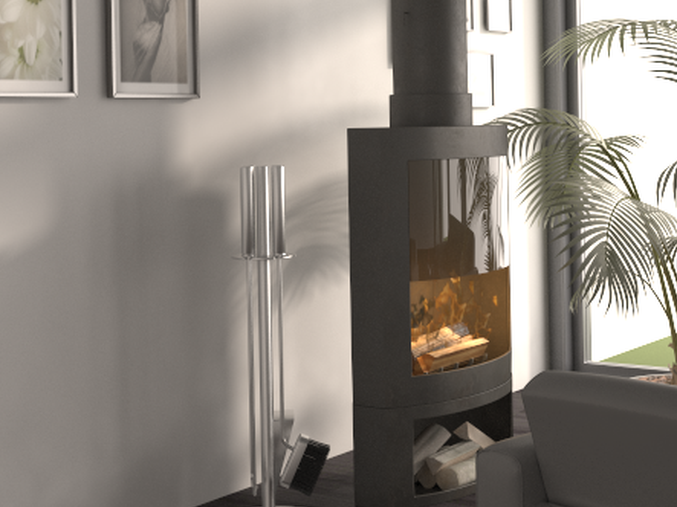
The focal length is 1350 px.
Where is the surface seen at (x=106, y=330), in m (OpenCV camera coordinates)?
(-0.71, 0.23, 4.24)

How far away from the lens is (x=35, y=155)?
3.98 metres

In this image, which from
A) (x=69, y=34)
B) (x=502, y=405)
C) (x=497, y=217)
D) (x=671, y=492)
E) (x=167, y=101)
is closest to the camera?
(x=671, y=492)

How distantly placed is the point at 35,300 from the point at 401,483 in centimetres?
132

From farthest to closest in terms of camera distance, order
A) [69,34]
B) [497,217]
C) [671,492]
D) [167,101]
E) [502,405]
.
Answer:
[502,405], [497,217], [167,101], [69,34], [671,492]

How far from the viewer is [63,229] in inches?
161

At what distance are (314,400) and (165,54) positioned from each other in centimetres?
147

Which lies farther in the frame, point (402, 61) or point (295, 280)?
point (295, 280)

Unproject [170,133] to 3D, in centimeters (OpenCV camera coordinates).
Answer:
(-55, -39, 442)

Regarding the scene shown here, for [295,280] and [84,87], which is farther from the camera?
[295,280]

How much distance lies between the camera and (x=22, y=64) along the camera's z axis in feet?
12.8

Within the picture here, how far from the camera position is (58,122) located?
13.3 feet

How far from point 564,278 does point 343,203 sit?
5.61 feet

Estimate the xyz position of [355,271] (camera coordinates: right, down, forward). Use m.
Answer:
(0.06, 0.06, 4.45)

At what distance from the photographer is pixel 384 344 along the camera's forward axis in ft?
14.5

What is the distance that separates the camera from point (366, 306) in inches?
175

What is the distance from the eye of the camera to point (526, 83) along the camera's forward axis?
633cm

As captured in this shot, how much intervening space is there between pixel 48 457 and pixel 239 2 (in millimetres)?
1646

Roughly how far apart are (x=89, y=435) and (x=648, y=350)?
3.94m

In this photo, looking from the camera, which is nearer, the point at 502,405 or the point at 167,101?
the point at 167,101

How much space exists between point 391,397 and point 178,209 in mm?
925

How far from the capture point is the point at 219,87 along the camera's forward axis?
4.60 meters

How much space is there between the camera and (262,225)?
4.25 m
